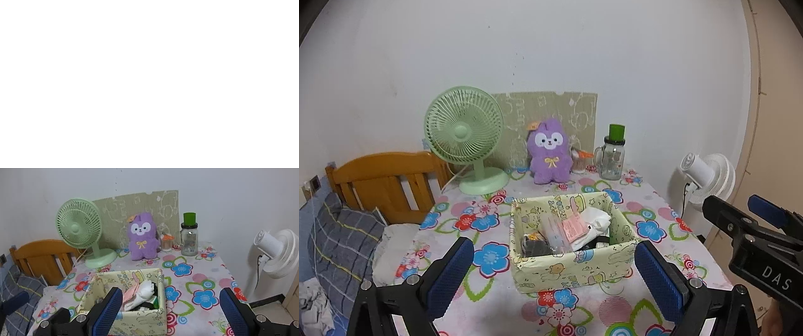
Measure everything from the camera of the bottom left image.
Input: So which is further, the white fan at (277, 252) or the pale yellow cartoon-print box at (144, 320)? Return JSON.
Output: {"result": "white fan"}
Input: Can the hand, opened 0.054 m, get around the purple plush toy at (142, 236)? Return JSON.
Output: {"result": false}
